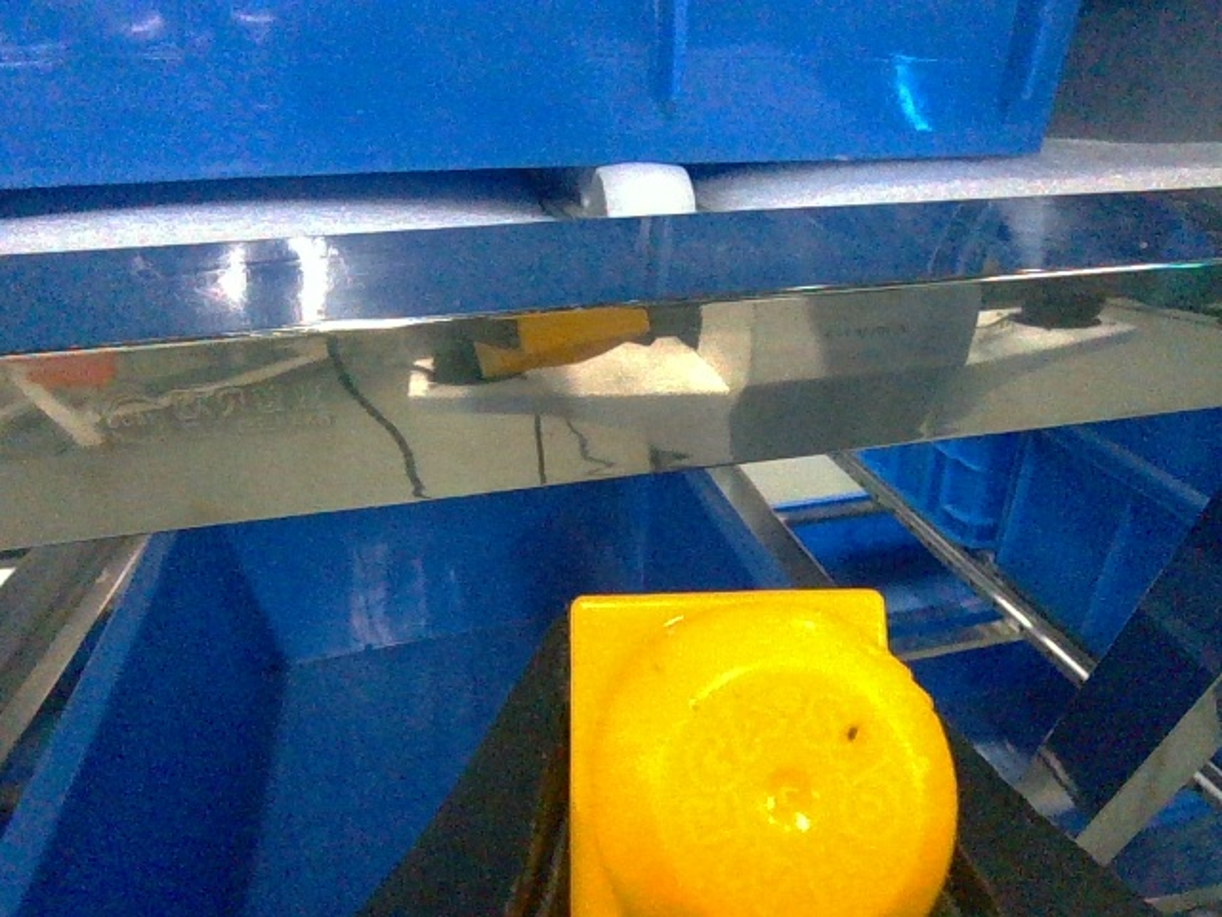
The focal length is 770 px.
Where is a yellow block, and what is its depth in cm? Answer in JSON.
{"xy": [758, 753], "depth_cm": 6.2}
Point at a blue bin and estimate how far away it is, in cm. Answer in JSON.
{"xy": [478, 77], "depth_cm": 17.4}
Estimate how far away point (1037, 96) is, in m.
0.201
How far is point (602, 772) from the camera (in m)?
0.064
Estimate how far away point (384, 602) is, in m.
0.613
